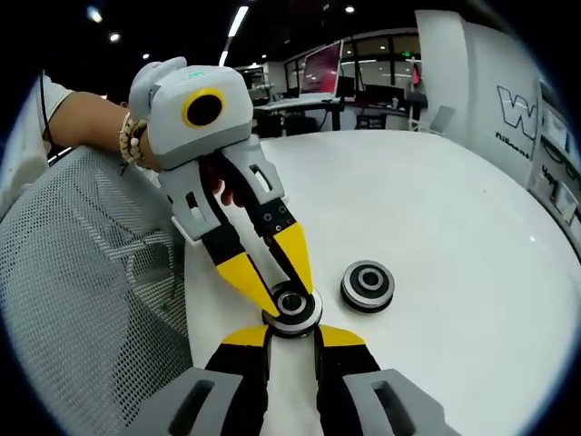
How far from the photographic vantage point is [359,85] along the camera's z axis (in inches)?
112.91

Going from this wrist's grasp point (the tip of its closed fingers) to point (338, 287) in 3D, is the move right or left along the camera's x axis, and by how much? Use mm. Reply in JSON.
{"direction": "right", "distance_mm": 34}

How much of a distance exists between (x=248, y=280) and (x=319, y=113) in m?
2.651

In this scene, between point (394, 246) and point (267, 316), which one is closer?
point (267, 316)

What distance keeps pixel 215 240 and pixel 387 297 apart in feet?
0.409

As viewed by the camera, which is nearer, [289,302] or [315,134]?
[289,302]

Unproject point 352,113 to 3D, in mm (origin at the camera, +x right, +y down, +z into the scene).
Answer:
(649, -1293, 1716)

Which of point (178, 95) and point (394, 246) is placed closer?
point (178, 95)

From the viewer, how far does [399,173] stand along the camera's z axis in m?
0.320

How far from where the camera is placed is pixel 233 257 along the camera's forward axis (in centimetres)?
11.2

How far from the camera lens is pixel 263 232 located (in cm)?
13.3

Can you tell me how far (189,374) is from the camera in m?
0.047

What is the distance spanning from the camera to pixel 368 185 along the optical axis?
0.280 m

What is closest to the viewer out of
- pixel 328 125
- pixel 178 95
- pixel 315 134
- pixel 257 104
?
pixel 178 95

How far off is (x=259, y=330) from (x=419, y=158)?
530 millimetres

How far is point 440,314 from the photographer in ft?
0.385

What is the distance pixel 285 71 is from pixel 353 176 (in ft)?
17.999

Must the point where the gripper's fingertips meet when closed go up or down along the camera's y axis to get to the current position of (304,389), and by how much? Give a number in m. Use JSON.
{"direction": "down", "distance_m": 0.040}

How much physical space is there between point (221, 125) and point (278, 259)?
0.336ft

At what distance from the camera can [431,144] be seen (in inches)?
21.38

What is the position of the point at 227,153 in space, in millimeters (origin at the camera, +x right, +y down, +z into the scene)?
(-50, -61, 133)

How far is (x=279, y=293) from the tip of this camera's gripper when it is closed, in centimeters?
2.3

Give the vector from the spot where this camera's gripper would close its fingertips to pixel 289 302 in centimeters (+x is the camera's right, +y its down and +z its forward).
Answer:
(-0.7, -1.3, 0.2)

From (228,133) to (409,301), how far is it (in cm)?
19.4

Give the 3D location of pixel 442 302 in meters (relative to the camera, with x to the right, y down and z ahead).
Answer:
(0.134, 0.063, 0.125)

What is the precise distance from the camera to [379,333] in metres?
0.118

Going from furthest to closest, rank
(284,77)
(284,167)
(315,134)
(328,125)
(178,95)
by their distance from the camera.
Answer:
(284,77) → (328,125) → (315,134) → (284,167) → (178,95)
